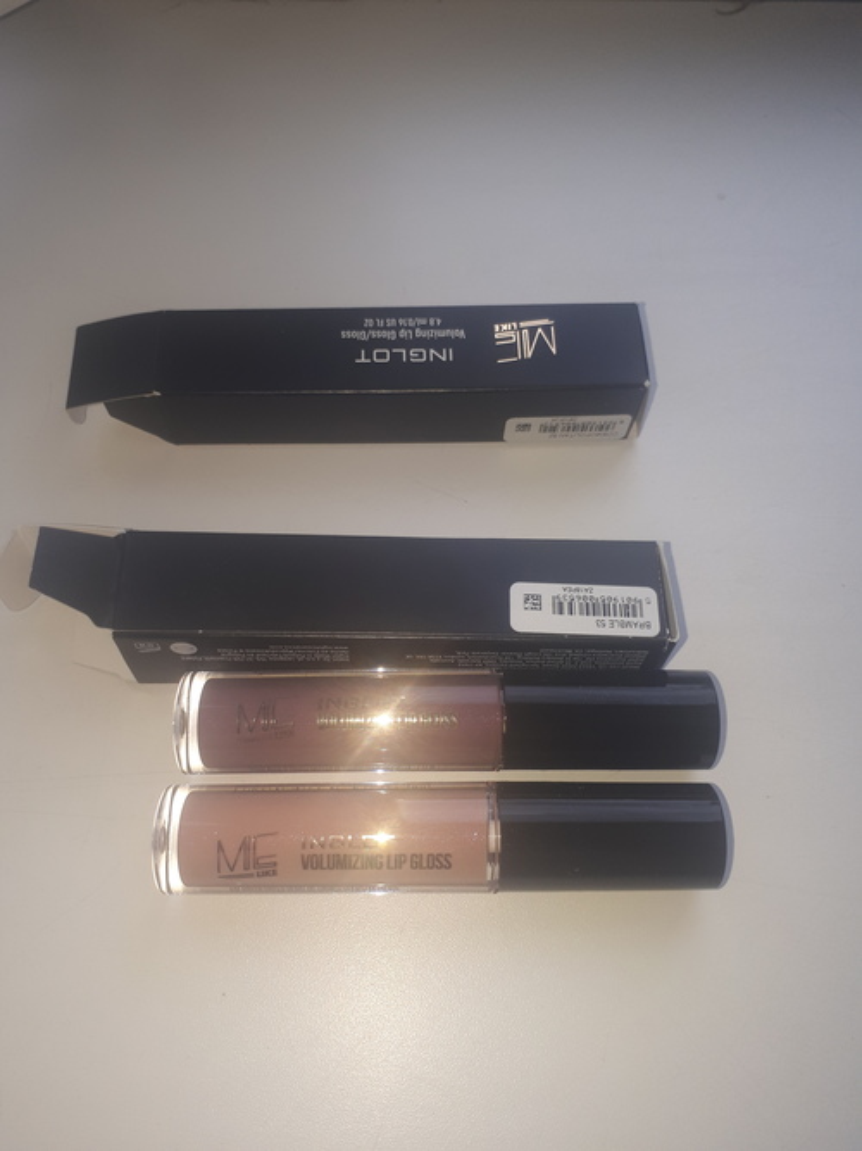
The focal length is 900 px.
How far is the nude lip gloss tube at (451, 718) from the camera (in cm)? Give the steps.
Endpoints: (175, 722), (725, 722)
True span ≈ 10.3 cm
Span in pixels = 725 - 175 = 550 px
Distance from the camera = focal length * true span / span in pixels = 900 * 10.3 / 550 = 16.9 cm
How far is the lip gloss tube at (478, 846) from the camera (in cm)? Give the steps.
Endpoints: (154, 842), (733, 835)
True span ≈ 10.3 cm
Span in pixels = sqrt((733 - 154)^2 + (842 - 835)^2) = 579 px
Distance from the camera = focal length * true span / span in pixels = 900 * 10.3 / 579 = 16.0 cm
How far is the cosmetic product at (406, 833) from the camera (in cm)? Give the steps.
Endpoints: (151, 837), (734, 840)
True span ≈ 10.3 cm
Span in pixels = sqrt((734 - 151)^2 + (840 - 837)^2) = 583 px
Distance from the camera = focal length * true span / span in pixels = 900 * 10.3 / 583 = 15.9 cm
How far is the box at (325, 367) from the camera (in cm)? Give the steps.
Endpoints: (69, 378), (650, 371)
True span ≈ 12.7 cm
Span in pixels = sqrt((650 - 69)^2 + (378 - 371)^2) = 581 px
Distance from the camera = focal length * true span / span in pixels = 900 * 12.7 / 581 = 19.7 cm
